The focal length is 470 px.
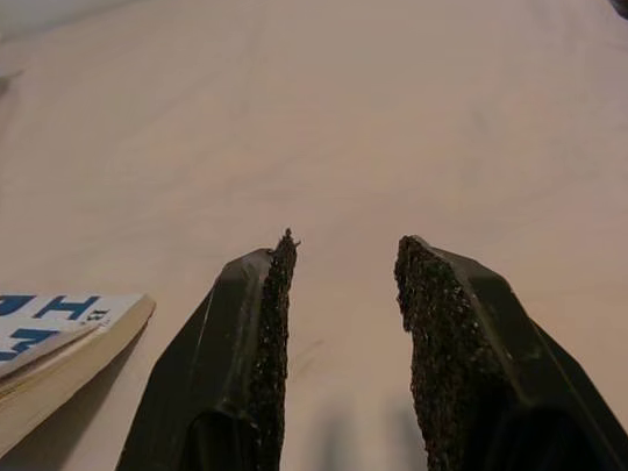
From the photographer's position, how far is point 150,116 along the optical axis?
1.537 ft

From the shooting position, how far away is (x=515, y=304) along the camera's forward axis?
74mm

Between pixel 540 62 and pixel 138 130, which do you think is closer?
pixel 540 62

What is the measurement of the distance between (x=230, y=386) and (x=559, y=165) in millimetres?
263

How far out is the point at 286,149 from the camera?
36.3cm

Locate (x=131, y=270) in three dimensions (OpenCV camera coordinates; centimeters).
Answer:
(-12.4, 2.4, 31.8)

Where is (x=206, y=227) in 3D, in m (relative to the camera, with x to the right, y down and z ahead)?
(-0.075, -0.006, 0.327)

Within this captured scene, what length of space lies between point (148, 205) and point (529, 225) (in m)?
0.270

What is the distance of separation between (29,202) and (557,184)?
0.422m

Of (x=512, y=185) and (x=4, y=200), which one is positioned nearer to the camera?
(x=512, y=185)

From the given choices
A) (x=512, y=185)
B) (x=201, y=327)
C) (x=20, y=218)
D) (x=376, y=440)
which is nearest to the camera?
(x=201, y=327)

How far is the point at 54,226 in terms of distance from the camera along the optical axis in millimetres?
383

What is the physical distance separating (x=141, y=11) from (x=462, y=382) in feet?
2.787

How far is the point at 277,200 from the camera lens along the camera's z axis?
0.325 metres

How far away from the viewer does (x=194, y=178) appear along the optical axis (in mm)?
373

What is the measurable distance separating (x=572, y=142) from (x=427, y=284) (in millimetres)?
236

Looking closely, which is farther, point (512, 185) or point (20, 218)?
point (20, 218)

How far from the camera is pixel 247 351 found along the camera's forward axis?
0.216 ft

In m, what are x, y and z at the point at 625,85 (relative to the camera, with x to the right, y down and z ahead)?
(0.193, -0.094, 0.299)

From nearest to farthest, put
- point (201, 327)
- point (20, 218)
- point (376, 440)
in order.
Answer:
point (201, 327), point (376, 440), point (20, 218)

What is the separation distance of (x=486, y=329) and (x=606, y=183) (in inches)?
8.96

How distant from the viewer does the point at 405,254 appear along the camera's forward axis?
0.112 metres

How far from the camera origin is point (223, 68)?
1.642ft
